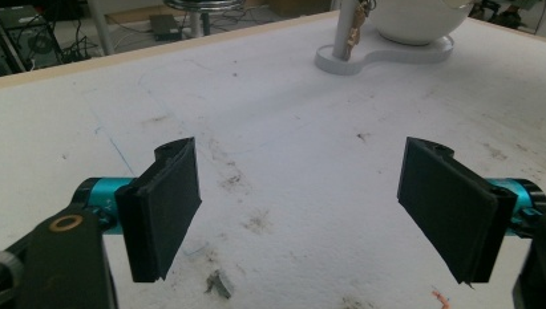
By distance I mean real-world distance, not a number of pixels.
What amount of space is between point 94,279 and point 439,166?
8.9 centimetres

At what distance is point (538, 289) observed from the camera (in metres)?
0.063

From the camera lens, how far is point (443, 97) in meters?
0.317

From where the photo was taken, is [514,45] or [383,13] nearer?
[383,13]

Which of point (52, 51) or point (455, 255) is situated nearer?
point (455, 255)

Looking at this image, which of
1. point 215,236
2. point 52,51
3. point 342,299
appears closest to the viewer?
point 342,299

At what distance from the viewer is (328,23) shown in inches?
19.25

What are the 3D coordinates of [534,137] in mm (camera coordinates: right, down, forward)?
(247, -16, 269)

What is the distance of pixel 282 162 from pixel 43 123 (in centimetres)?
19.7

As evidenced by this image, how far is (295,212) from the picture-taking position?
181 mm

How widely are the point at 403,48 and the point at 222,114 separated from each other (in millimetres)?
270

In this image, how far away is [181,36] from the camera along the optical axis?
1922 millimetres

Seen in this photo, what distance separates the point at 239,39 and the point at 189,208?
14.02 inches

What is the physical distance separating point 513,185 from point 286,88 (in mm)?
244

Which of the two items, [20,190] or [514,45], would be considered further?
[514,45]

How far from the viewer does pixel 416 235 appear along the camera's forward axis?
0.574 feet

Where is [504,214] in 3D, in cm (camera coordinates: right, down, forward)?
(5.4, 1.4, 6.7)

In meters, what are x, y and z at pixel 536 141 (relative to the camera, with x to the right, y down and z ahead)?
(0.243, -0.012, 0.264)

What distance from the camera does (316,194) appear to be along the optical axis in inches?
7.64

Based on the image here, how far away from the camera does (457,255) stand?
0.078 meters

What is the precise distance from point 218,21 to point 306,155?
2.323m

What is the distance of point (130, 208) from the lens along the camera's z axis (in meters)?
0.068

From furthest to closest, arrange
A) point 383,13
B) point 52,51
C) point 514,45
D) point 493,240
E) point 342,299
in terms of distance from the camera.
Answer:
point 52,51, point 514,45, point 383,13, point 342,299, point 493,240
